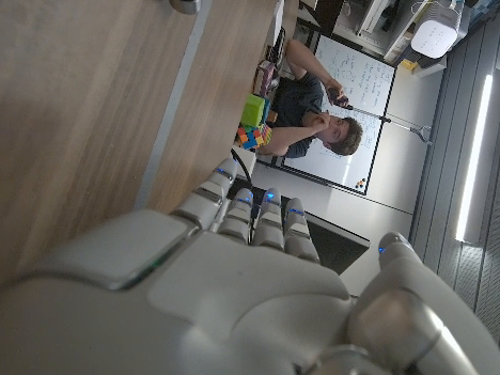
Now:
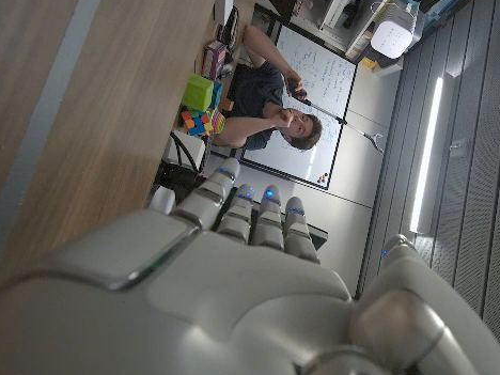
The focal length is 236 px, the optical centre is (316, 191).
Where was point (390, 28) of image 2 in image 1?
[432, 27]
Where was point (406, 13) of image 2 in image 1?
[450, 10]
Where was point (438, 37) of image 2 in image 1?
[486, 32]
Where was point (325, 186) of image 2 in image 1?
[363, 191]
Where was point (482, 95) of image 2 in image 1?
out of view
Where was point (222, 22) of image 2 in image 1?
[272, 44]
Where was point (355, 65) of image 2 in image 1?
[394, 68]
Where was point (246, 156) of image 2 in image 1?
[286, 163]
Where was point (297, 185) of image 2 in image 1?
[335, 190]
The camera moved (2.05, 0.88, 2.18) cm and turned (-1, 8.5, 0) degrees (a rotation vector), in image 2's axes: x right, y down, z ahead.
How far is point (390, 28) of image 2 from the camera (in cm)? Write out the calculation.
Same point in image 1: (432, 27)
Lens distortion: small, but non-square pixels can throw off triangulation
Depth by eye ≈ 185.1 cm
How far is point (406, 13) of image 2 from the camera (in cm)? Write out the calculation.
Same point in image 1: (450, 10)
Lens distortion: small, but non-square pixels can throw off triangulation
Depth by eye ≈ 184.3 cm
